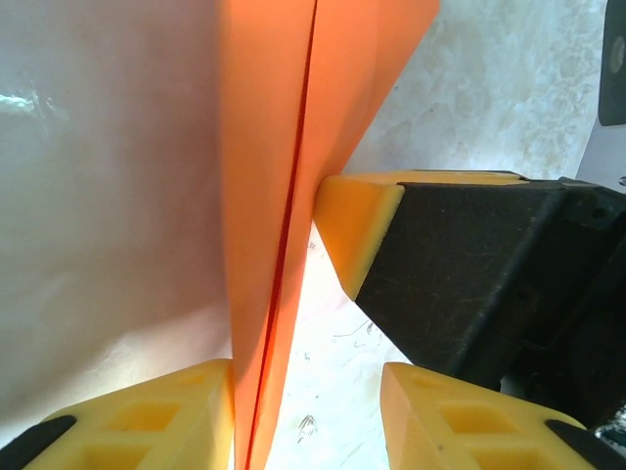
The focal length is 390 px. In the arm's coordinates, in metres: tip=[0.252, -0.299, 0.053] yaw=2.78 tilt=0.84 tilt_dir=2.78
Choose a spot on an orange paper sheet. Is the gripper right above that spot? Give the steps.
Orange paper sheet: pixel (311, 68)
Spot straight below the gripper: (213, 312)
Gap right in the image ≈ 0.041 m
Gap up in the image ≈ 0.068 m
Image right, in the arm's axes = (cos(yaw), sin(yaw)) = (cos(2.78), sin(2.78)) = (-0.935, 0.354)
Image up, in the arm's axes = (-sin(yaw), cos(yaw)) = (-0.354, -0.935)
Move = gap right · image right + gap up · image up = 0.041 · (-0.935, 0.354) + 0.068 · (-0.354, -0.935) = (-0.062, -0.049) m
Goal = tip + move = (0.252, -0.299) + (-0.062, -0.049) = (0.190, -0.348) m
Distance to move = √((-0.062)² + (-0.049)²) = 0.079 m
Lined up (within 0.02 m)? 0.079 ≥ 0.02, so no
